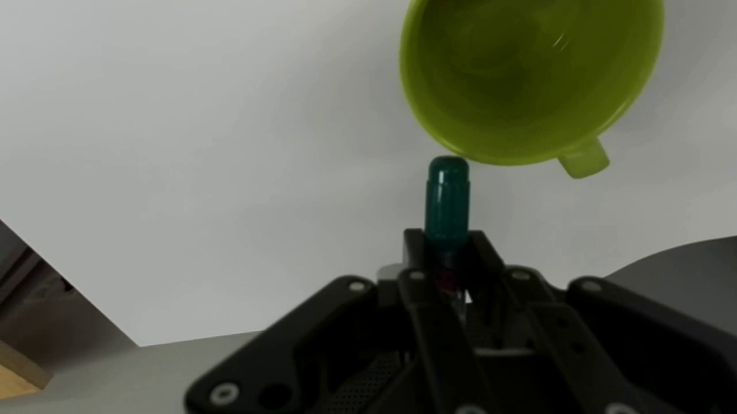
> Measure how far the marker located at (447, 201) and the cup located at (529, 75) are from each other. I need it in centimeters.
Just about 11.1 cm.
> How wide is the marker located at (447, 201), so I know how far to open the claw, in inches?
Something like 0.6 in.
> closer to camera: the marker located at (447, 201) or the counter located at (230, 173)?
The marker, it seems.
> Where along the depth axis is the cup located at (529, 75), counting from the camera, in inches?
That's 8.8 in.
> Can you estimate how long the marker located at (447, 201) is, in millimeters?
It comes to about 36 mm.
